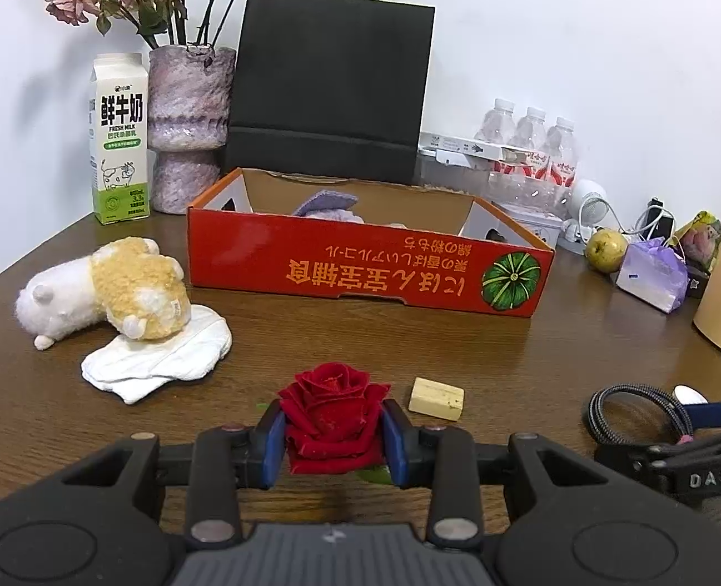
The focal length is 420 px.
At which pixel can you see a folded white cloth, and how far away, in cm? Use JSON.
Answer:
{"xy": [160, 359], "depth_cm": 22.3}

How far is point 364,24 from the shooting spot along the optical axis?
1.502 ft

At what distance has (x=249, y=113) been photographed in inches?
19.44

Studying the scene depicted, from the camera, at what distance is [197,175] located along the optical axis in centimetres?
52.4

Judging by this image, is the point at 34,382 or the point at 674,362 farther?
the point at 674,362

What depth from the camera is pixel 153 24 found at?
41.6 cm

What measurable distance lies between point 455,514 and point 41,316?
0.906ft

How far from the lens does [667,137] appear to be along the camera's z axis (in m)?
0.647

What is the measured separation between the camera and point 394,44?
46.7 cm

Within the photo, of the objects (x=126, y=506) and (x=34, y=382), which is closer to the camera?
(x=126, y=506)

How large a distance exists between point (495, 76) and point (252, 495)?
68.0 cm

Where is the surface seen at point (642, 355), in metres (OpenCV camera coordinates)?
(0.288, 0.060, 0.347)

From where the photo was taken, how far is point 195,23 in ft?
1.689

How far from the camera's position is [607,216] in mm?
665

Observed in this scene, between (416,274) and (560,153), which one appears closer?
(416,274)

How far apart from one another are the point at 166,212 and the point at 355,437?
509 mm

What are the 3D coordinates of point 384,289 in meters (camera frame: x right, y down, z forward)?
(0.021, -0.003, 0.354)

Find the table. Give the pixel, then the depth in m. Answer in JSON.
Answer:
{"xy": [531, 342], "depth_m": 0.337}

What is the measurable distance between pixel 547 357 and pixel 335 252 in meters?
0.196
